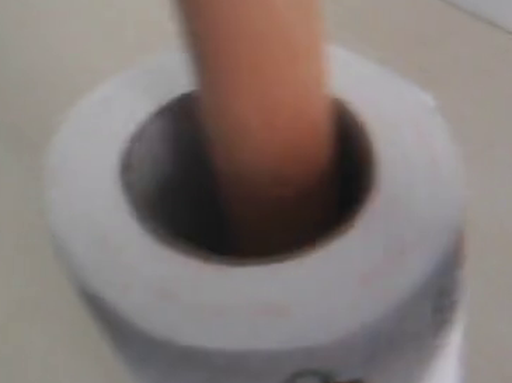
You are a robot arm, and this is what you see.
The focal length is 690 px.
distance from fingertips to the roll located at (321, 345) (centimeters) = 3
